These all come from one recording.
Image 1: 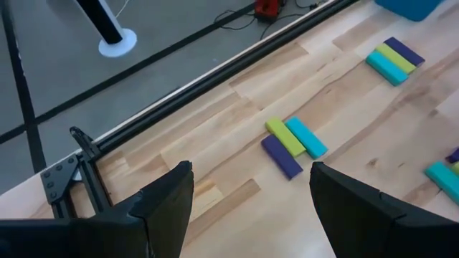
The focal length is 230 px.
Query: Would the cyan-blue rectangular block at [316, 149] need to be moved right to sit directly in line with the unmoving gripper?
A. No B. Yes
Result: A. No
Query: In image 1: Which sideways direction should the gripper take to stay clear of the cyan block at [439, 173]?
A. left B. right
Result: A. left
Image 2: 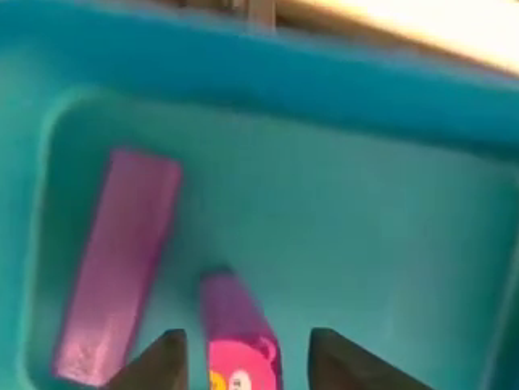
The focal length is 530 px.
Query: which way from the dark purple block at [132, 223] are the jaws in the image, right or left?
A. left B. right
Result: B. right
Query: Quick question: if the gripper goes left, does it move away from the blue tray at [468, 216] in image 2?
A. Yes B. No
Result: A. Yes
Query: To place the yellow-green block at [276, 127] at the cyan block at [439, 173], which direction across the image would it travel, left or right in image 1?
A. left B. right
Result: B. right
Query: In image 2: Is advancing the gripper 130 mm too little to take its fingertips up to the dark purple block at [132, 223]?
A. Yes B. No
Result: B. No
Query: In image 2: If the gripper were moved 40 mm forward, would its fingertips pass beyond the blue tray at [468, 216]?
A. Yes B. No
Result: B. No
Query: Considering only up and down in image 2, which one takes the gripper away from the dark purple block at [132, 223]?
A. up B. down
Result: B. down
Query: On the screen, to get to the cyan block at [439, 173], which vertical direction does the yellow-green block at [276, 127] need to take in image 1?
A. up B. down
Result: B. down
